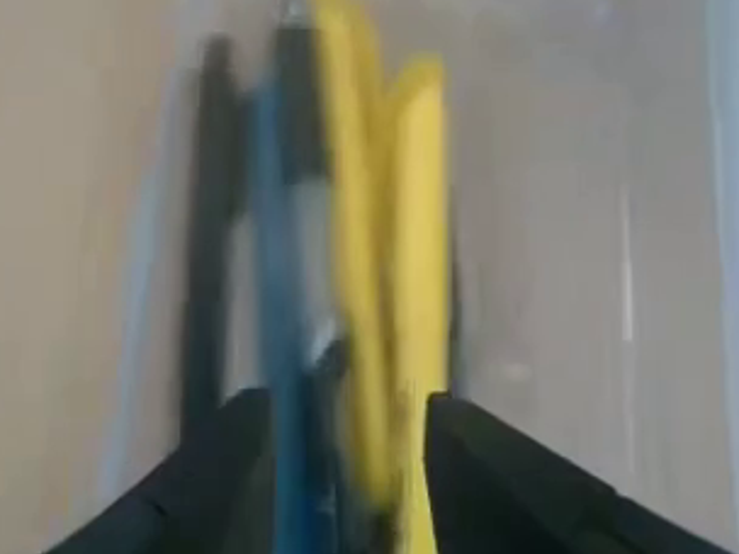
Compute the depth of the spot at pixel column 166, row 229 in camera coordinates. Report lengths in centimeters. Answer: around 17.6 centimeters
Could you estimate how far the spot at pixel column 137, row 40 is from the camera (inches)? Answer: around 7.5 inches
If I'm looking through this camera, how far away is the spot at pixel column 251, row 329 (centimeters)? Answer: around 17.2 centimeters
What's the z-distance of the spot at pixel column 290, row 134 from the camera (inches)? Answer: around 7.2 inches
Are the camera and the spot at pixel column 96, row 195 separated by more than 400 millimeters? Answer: nope
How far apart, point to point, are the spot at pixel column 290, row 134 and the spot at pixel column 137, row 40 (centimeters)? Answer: around 4.6 centimeters
